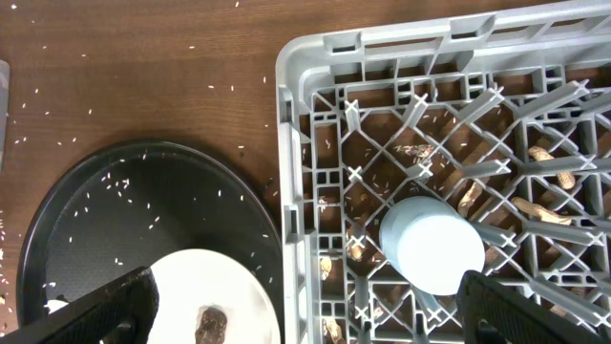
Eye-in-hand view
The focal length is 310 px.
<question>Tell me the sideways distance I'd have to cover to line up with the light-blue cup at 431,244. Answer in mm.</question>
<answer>88 mm right</answer>
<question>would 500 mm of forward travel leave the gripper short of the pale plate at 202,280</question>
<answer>No</answer>
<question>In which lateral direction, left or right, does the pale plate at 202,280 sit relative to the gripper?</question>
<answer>Left</answer>
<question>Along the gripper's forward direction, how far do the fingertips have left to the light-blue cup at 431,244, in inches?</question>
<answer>4.0 in</answer>
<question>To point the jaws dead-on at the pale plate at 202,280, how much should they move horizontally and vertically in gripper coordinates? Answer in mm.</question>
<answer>116 mm left; 189 mm down</answer>
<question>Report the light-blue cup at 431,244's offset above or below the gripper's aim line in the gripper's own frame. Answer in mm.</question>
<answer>62 mm down</answer>
